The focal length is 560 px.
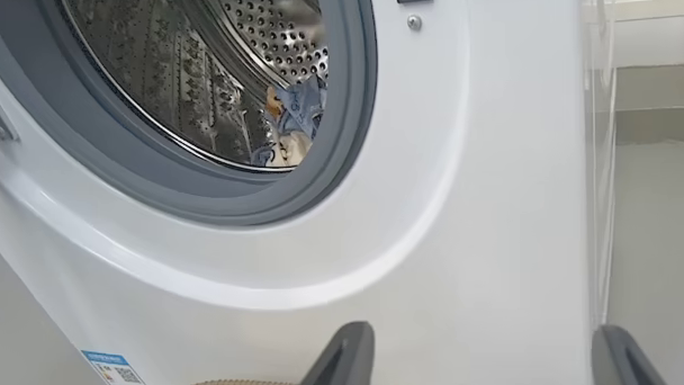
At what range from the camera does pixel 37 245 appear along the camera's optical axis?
573mm

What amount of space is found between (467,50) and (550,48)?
50 mm

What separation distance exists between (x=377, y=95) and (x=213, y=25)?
0.426 meters

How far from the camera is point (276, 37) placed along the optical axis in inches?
28.42

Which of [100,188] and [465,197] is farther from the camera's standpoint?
[100,188]

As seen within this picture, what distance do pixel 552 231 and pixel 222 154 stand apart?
1.114 feet

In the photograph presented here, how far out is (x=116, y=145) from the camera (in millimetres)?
506

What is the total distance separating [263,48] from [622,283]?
0.538 meters

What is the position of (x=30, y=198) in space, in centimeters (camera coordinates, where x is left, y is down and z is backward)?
(26.4, 0.8, -54.2)

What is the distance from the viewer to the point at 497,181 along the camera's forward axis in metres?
0.337

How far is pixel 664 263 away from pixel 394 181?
0.479 meters

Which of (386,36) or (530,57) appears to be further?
(386,36)

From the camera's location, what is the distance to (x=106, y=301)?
1.915 feet

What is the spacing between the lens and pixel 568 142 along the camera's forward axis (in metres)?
0.304

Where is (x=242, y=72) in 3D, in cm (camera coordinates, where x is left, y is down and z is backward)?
(11.3, -14.1, -71.3)

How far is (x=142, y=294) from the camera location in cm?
55.2

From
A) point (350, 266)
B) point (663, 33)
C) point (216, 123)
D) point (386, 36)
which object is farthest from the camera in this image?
point (663, 33)

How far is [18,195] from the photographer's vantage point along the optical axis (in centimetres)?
54.1

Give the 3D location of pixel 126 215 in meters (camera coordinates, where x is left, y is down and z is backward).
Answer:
(0.182, 0.022, -0.527)

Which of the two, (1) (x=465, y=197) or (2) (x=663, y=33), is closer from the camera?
(1) (x=465, y=197)

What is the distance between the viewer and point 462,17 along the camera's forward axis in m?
0.310

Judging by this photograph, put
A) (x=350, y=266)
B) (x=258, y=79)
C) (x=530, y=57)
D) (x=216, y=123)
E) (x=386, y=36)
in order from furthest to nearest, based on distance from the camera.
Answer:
1. (x=258, y=79)
2. (x=216, y=123)
3. (x=350, y=266)
4. (x=386, y=36)
5. (x=530, y=57)

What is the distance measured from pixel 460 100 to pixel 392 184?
0.085 meters
